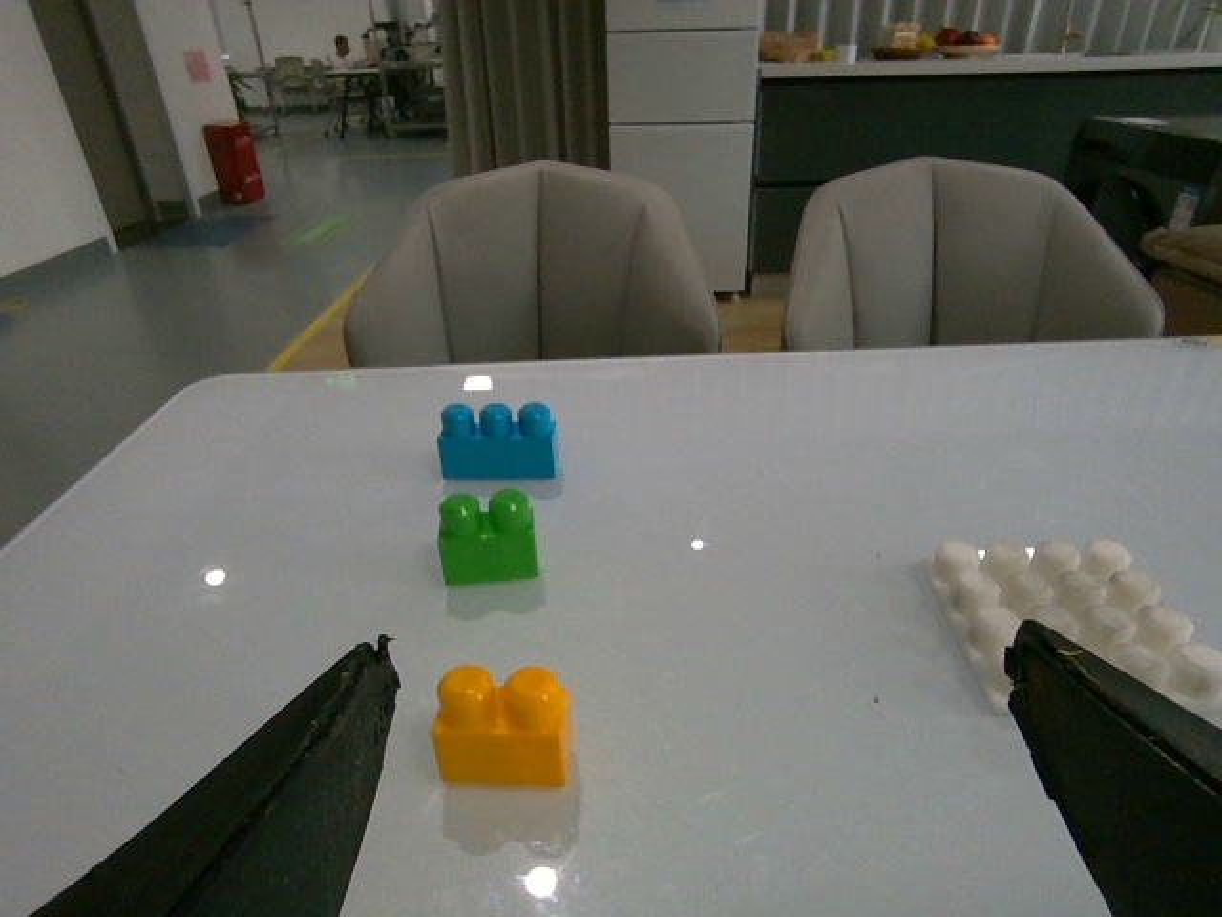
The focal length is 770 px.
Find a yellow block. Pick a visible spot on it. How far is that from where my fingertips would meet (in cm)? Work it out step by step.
Where the fingertips would meet: at (678, 630), depth ~ 10.2 cm
Yellow block: at (505, 726), depth ~ 36.7 cm
Forward = object depth - fingertip depth = 36.7 - 10.2 = 26.5 cm
Right of the fingertips ~ -6.0 cm
Down from the fingertips ~ 10.3 cm
Distance = sqrt(forward**2 + right**2 + down**2) = sqrt(26.5**2 + (-6.0)**2 + 10.3**2) = 29.1 cm
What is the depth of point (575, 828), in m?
0.362
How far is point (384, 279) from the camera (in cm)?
97.5
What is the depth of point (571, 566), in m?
0.542
